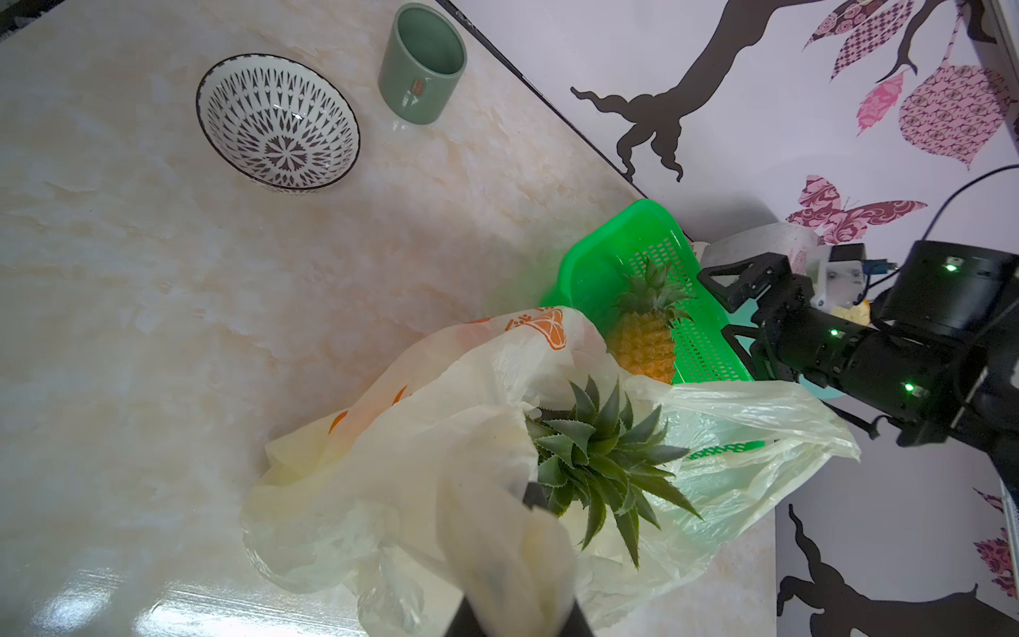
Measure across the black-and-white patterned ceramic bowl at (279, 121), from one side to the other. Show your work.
Real size ~ 10.7 cm
Edge pixels: (241, 173), (314, 70)
Apparent size = sqrt((314 - 241)**2 + (173 - 70)**2) = 126 px
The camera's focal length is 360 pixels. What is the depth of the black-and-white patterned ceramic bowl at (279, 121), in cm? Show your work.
Distance from the camera = focal length * real size / apparent size = 360 * 10.7 / 126 = 30.6 cm
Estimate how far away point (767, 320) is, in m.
0.33
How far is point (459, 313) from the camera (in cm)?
40.9
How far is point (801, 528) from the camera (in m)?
0.70
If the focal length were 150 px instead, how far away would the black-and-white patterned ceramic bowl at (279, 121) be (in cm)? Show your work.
Distance from the camera = focal length * real size / apparent size = 150 * 10.7 / 126 = 12.7 cm
